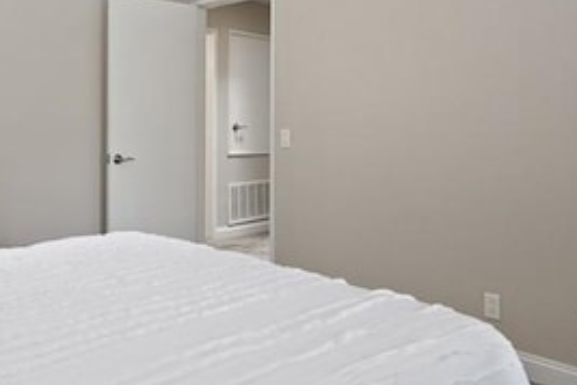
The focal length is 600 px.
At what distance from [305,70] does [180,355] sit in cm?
272

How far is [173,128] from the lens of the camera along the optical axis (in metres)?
4.11

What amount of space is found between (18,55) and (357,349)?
2858 mm

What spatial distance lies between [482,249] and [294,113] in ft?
4.35

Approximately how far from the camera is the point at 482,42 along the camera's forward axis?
305 cm

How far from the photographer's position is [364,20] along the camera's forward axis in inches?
134

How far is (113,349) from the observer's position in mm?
1229

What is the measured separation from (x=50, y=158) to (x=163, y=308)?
7.75 ft

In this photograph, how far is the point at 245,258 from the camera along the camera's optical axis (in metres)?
2.06

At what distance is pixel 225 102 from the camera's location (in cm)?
624

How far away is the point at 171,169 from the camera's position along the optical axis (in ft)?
13.6

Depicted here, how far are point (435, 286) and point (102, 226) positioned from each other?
2.05 m

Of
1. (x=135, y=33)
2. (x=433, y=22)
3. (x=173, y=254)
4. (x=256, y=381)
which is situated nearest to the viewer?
(x=256, y=381)

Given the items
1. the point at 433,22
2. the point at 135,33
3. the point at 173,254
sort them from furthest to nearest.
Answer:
the point at 135,33
the point at 433,22
the point at 173,254

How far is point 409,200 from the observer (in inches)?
133

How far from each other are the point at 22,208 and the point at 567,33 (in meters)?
2.98

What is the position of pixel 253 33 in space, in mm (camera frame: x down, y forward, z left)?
(-1770, 6474, 411)

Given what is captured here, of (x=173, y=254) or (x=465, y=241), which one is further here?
(x=465, y=241)

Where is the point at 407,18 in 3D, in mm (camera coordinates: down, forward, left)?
(-946, 3265, -612)

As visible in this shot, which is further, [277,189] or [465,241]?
[277,189]

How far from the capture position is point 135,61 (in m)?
3.81

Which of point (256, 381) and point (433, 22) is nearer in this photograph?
point (256, 381)

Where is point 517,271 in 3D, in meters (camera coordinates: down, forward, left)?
(0.34, 3.08, -1.03)
